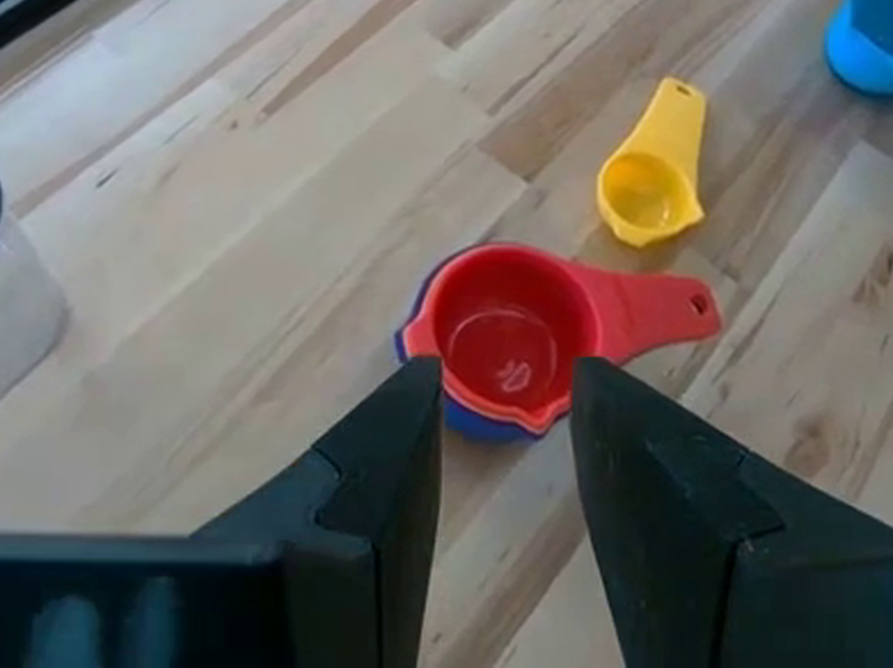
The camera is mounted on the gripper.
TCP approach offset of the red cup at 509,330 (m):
0.189
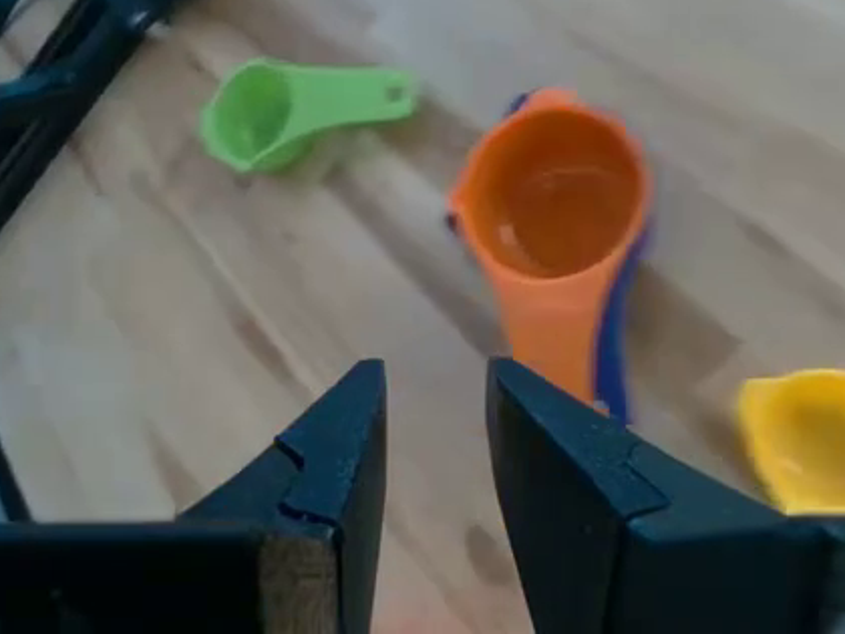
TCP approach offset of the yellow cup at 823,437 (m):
0.120
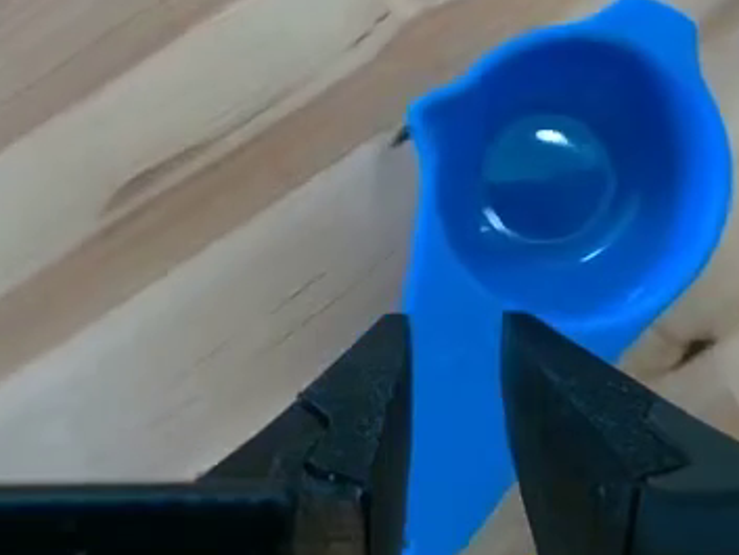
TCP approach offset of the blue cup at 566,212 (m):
0.044
